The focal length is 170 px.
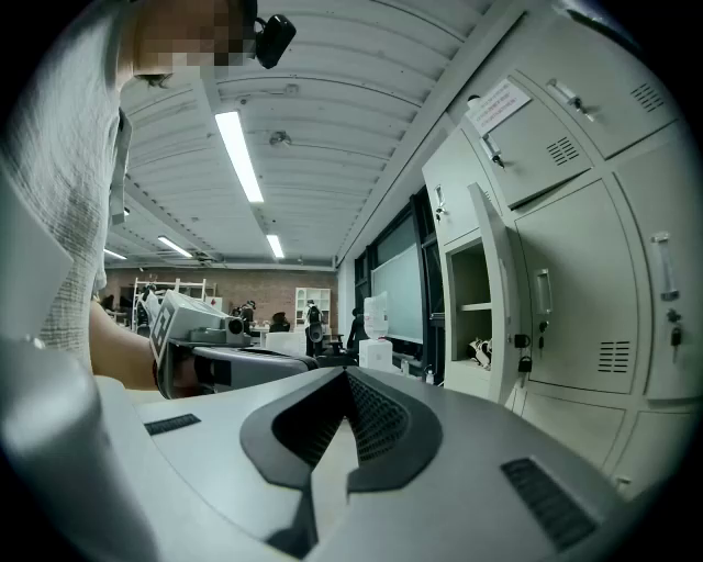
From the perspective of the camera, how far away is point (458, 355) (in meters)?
0.535

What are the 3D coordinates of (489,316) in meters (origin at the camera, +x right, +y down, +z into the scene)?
(0.630, 0.155, 0.615)

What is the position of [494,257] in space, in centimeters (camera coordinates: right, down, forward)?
(22.8, -4.0, 21.2)

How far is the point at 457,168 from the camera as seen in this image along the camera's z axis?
498mm

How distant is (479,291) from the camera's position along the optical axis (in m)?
0.604

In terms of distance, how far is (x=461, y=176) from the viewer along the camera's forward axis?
0.485m

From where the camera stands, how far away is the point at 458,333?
1.791 feet

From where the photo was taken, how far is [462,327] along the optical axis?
0.556 metres

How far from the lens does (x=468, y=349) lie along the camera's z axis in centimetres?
54.0

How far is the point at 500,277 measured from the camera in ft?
0.666

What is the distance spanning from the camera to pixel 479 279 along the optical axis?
612 millimetres
